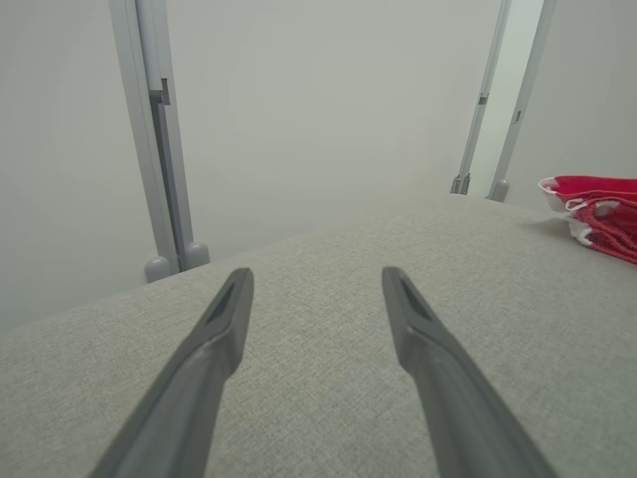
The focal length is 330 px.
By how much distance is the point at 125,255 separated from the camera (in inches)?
19.93

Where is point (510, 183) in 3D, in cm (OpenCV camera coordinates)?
(62.9, -18.1, 105.3)

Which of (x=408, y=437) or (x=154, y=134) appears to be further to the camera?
(x=154, y=134)

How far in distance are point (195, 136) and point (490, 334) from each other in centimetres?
49.9

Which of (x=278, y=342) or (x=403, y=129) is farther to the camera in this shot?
(x=403, y=129)

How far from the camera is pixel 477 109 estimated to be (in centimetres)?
108.0

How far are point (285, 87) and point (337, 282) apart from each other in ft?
1.526

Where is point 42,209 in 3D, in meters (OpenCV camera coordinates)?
(-0.355, -0.038, 0.415)

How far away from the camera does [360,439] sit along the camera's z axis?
0.446 feet

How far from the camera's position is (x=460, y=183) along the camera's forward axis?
3.841 feet

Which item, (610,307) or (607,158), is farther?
(607,158)

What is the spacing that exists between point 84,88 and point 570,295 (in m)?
0.562

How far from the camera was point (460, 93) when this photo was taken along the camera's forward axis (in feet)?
3.230

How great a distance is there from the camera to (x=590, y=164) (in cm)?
88.1

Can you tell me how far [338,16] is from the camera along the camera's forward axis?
613 mm

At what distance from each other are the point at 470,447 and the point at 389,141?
861 mm

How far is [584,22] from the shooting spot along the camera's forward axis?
821mm

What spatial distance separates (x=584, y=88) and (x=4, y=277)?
1.292 meters

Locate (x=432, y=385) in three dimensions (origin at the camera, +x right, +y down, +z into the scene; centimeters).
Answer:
(2.4, 3.1, 6.7)

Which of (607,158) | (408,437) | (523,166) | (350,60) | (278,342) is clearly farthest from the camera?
(523,166)

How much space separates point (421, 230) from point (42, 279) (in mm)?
504

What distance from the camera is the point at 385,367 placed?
17.3 centimetres

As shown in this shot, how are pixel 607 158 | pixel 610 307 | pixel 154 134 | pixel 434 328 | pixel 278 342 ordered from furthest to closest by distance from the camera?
pixel 607 158 > pixel 154 134 > pixel 610 307 > pixel 278 342 > pixel 434 328
